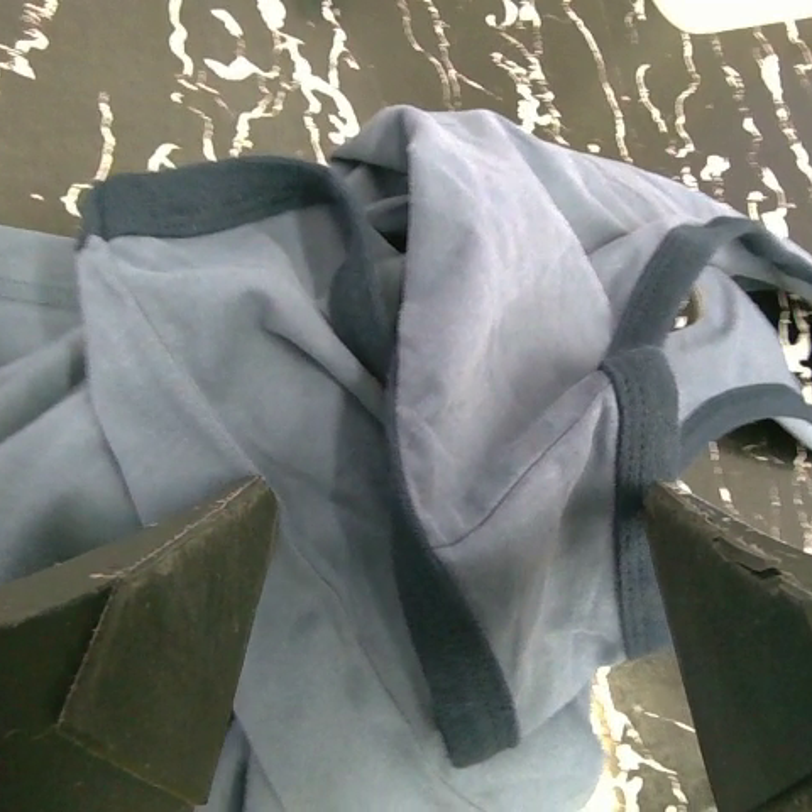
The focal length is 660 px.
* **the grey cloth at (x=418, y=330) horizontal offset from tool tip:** 10 mm left
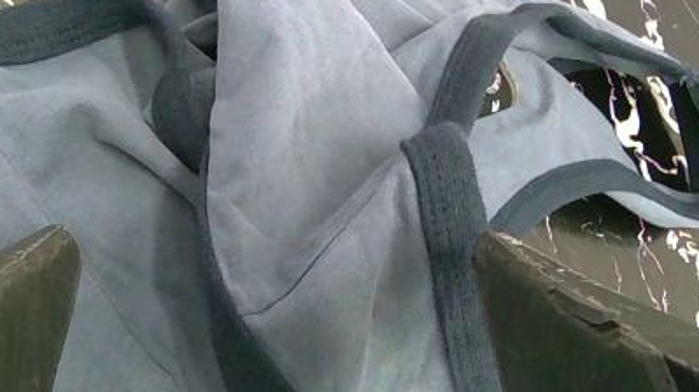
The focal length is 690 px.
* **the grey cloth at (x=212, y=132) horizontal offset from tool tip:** 17 mm left
